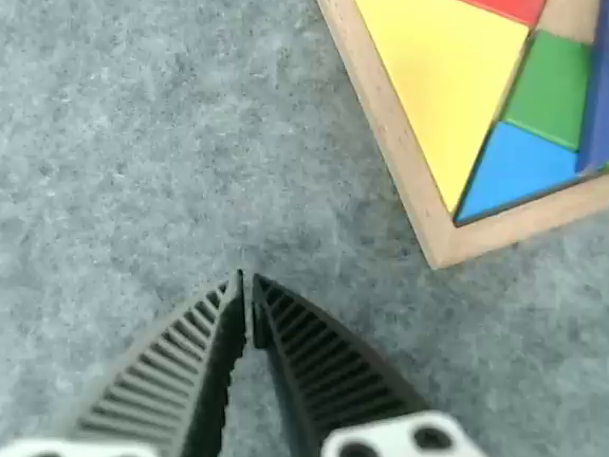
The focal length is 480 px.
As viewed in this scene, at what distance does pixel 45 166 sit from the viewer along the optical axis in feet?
0.482

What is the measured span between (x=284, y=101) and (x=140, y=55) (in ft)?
0.163

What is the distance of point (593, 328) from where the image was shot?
0.478 feet

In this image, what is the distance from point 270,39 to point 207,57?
2.1 centimetres

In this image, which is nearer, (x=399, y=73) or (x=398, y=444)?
(x=398, y=444)

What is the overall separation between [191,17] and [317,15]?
42 millimetres

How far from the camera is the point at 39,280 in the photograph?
0.463 feet

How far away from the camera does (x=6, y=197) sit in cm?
14.5

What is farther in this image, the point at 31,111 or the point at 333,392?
the point at 31,111

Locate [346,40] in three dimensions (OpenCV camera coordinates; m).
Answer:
(0.013, -0.058, 0.149)

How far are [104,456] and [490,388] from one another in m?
0.110

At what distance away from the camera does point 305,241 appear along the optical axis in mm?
146

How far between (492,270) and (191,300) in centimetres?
8.9

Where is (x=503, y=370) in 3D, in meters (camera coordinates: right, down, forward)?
(0.057, 0.041, 0.142)

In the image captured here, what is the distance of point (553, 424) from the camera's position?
14.1cm

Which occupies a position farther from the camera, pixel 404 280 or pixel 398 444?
pixel 404 280

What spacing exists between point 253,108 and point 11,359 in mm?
104

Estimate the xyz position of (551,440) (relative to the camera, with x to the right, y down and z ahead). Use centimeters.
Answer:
(7.0, 6.0, 14.0)

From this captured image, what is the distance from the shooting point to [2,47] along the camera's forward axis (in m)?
0.153

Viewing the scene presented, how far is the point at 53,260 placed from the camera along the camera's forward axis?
142 mm

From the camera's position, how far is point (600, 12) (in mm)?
155
